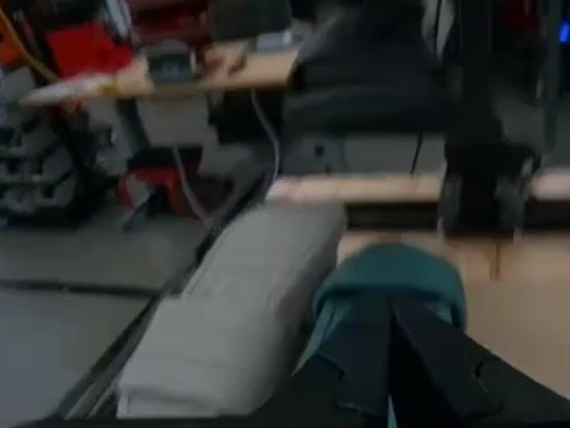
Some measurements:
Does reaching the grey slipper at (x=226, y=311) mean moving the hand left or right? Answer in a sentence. Measured against the claw, the grey slipper at (x=226, y=311) lies left.
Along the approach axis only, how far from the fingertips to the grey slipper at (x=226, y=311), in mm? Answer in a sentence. In the gripper's forward direction, the gap from the tips to the grey slipper at (x=226, y=311) measures 217 millimetres.
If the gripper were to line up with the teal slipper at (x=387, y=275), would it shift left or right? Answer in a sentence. From the hand's current position, the teal slipper at (x=387, y=275) is to the right.
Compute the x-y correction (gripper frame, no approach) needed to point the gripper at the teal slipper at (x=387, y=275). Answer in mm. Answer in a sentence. The sideways and vertical offset from the gripper's axis to the teal slipper at (x=387, y=275) is 22 millimetres to the right and 95 millimetres down.
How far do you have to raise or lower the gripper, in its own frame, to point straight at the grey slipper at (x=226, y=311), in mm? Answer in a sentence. The TCP, moving up or down in gripper coordinates to center on the grey slipper at (x=226, y=311), needs to go 120 millimetres down.
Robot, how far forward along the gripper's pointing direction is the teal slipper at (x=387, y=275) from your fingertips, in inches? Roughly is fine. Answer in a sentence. For the fingertips to be even with the teal slipper at (x=387, y=275), the arm must advance 9 inches.
